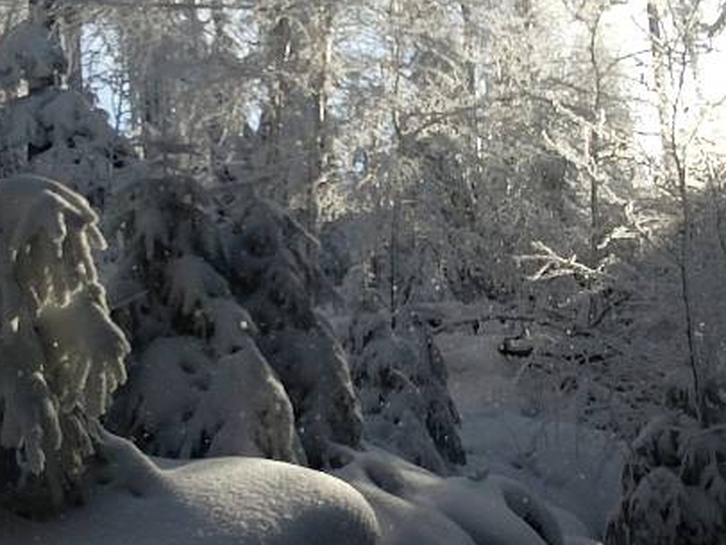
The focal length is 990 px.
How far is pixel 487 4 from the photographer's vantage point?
10.7 m

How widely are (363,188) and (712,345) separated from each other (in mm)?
5006

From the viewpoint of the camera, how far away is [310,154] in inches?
379

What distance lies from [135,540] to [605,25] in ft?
35.2

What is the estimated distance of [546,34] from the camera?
14.0 metres

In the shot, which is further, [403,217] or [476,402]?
[476,402]

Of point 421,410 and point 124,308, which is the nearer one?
point 124,308

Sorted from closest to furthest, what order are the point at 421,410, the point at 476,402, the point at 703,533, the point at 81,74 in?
1. the point at 703,533
2. the point at 421,410
3. the point at 476,402
4. the point at 81,74

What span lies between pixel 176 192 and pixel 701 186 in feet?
10.5

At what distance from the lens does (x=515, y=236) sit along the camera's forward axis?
551 inches

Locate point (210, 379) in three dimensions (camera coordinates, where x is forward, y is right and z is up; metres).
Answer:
(5.49, -0.84, -0.59)

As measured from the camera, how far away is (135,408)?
5.62 meters

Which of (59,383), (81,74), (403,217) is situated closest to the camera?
(59,383)

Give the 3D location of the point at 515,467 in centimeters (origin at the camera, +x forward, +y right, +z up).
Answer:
(1135, 174, -221)

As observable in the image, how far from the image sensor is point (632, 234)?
6116 millimetres

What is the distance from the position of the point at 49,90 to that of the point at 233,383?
8.78 m

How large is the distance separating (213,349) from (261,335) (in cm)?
80

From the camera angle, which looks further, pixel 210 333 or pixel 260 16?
pixel 260 16

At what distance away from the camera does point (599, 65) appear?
515 inches

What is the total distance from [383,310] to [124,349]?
23.7 ft

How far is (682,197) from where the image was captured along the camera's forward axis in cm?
589

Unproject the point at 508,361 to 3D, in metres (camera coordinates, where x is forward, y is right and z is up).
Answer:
(14.27, 2.09, -1.28)

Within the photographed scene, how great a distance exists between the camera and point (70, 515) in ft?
11.7
